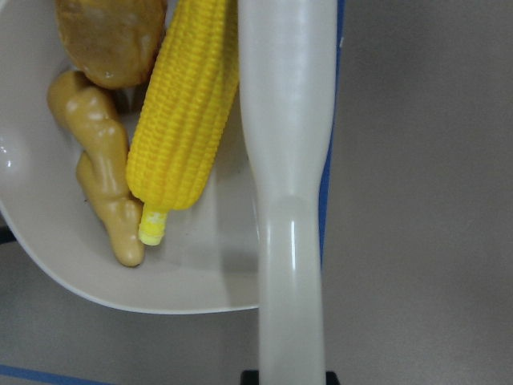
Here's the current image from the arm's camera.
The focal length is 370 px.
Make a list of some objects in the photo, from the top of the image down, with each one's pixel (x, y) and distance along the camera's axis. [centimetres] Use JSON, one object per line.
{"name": "brown toy potato", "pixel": [115, 43], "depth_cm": 19.6}
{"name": "yellow toy corn", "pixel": [194, 79], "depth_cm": 19.5}
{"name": "brown toy ginger", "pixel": [88, 111], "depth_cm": 22.3}
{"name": "white bowl", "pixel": [205, 261], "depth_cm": 27.0}

